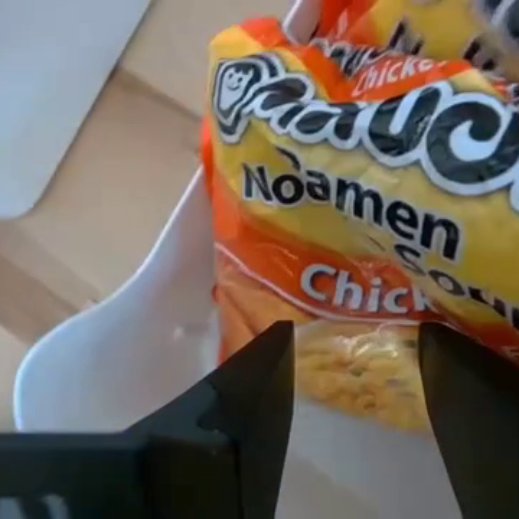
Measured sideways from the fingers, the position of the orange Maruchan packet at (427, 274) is one centimetre to the right.
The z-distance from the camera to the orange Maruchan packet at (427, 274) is eight centimetres.
